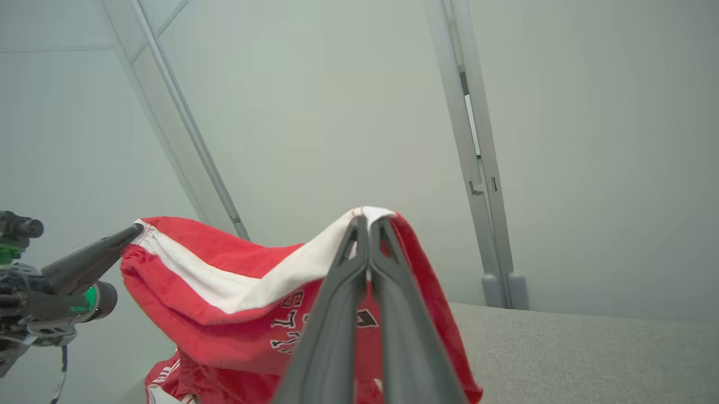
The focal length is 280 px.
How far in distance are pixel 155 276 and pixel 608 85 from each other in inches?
26.52

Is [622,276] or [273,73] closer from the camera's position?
[622,276]

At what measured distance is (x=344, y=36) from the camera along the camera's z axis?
2.072 ft

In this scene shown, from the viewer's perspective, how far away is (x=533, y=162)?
0.556 metres

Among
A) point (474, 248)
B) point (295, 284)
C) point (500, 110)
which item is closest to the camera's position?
point (295, 284)

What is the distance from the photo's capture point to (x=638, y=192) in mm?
486

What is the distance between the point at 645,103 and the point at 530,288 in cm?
44.7

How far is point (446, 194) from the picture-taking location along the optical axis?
0.674 metres

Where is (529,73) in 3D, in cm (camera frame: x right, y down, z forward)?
(30.9, -23.2, 49.7)

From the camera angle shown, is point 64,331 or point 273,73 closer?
point 64,331

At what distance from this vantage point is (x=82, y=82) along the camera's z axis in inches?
31.68

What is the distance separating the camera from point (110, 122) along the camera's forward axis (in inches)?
34.05

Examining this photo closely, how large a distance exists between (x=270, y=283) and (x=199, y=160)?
3.390ft

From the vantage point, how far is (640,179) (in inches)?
18.77

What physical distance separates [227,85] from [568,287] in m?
1.077

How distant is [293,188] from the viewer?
36.06 inches

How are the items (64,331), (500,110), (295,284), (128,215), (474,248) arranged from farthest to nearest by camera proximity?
(128,215) → (474,248) → (500,110) → (64,331) → (295,284)

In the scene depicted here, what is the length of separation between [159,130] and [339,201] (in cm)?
72.6

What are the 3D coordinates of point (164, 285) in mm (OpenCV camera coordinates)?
(-157, 68, 219)

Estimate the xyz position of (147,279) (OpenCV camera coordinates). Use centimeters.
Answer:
(-17.4, 6.5, 22.3)

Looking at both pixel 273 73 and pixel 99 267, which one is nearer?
pixel 99 267

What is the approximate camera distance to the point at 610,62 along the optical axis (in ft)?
1.420
